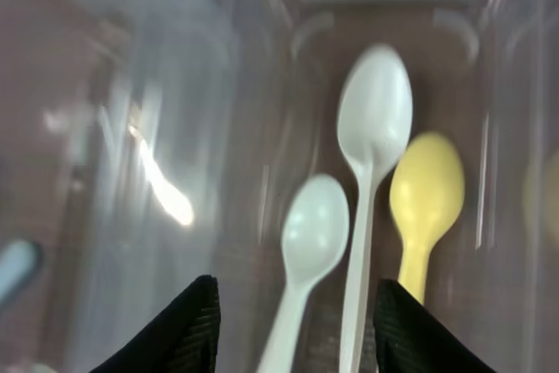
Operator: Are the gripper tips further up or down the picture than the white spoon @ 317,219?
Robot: In the picture, the gripper tips appear further down.
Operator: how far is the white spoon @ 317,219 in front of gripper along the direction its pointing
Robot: 10.0 centimetres along the approach axis.
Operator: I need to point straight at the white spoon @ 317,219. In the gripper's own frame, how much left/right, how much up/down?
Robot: Move the gripper 1.0 centimetres right and 4.6 centimetres down.
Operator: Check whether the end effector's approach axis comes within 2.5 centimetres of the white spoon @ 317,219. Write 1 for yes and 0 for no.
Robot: 0
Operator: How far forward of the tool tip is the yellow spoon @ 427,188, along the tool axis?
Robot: About 8.5 centimetres along the axis.
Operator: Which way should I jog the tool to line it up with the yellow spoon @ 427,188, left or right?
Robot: Looks like right.
